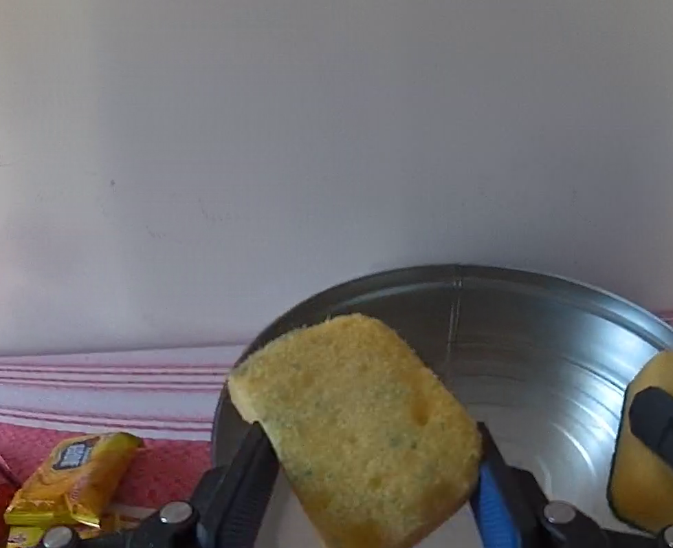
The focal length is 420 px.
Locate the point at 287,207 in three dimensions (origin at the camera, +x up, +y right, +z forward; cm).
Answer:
(4.6, -3.4, 28.5)

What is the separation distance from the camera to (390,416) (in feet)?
0.33

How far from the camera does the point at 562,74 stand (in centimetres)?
24.3

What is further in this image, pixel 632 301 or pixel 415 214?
pixel 632 301

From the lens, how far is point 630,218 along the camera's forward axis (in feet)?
0.95

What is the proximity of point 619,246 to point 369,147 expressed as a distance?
0.741ft

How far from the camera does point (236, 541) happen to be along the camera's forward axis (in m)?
0.07

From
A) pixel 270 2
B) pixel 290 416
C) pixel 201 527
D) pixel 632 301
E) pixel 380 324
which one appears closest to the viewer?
pixel 201 527

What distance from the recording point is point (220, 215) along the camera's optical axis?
0.28m

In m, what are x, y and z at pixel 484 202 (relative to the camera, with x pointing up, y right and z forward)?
(0.053, 0.104, 0.286)

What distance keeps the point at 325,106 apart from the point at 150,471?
9.64 inches

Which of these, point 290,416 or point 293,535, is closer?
point 290,416

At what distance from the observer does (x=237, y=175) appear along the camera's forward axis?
0.27 meters

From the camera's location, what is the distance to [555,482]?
0.597 ft

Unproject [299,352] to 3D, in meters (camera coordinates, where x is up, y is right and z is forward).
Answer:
(-0.021, -0.010, 0.115)

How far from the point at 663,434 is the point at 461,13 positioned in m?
0.26

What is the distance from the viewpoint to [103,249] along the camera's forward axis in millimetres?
291

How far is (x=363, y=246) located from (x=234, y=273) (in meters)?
0.10

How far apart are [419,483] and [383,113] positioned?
9.07 inches

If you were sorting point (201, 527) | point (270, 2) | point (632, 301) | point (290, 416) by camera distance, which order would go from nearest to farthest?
point (201, 527) < point (290, 416) < point (270, 2) < point (632, 301)

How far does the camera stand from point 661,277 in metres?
0.31

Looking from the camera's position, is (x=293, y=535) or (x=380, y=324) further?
(x=293, y=535)

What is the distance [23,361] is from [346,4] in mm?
390
